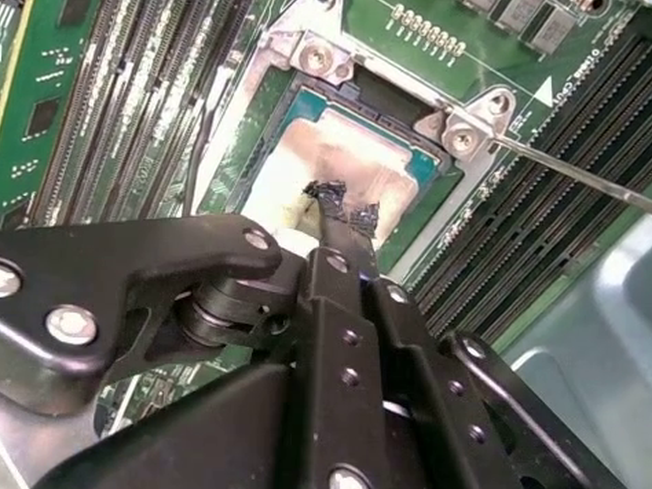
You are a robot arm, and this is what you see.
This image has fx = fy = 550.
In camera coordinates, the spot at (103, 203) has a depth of 0.164 m.
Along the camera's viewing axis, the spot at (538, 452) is 0.101 m out.
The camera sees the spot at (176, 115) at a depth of 0.152 m.
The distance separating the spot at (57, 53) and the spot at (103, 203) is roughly 0.050 m.
